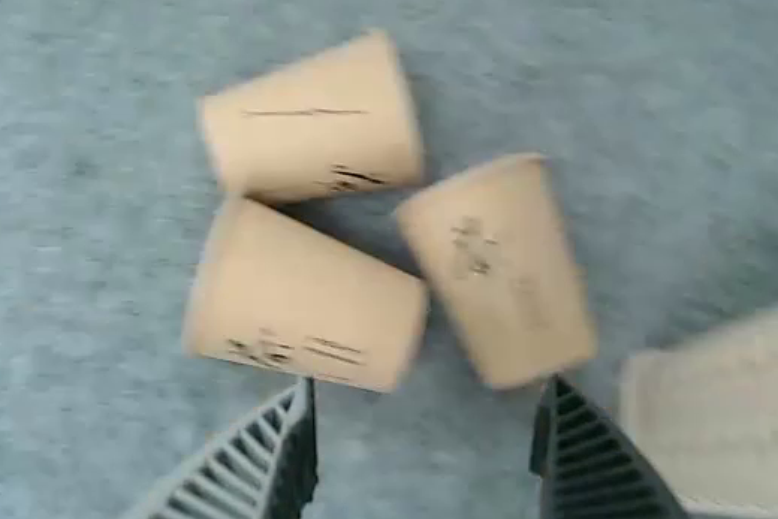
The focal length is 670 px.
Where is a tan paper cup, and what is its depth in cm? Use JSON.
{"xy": [484, 235], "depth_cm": 26.9}
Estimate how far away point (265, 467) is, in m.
0.108
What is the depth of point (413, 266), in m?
0.331
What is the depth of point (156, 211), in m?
0.328
